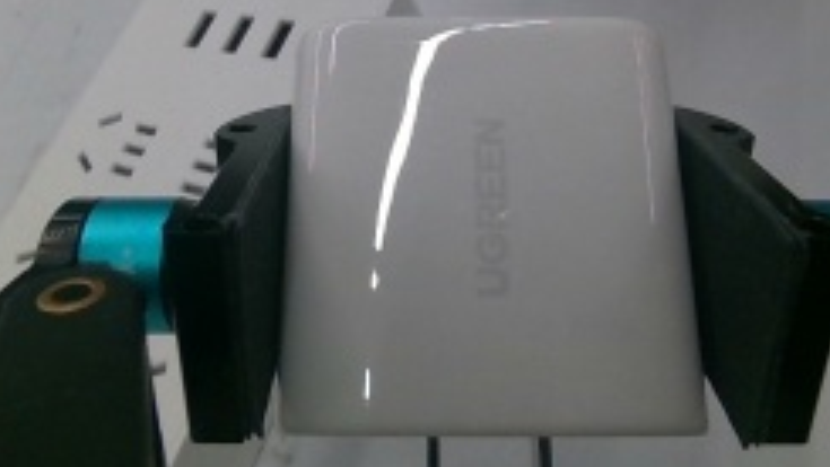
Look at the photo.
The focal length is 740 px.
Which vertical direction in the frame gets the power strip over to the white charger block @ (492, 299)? Down.
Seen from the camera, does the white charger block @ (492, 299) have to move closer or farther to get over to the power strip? Farther.
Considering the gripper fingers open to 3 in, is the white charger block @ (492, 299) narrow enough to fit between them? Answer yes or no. Yes.
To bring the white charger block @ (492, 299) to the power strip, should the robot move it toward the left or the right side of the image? Left.
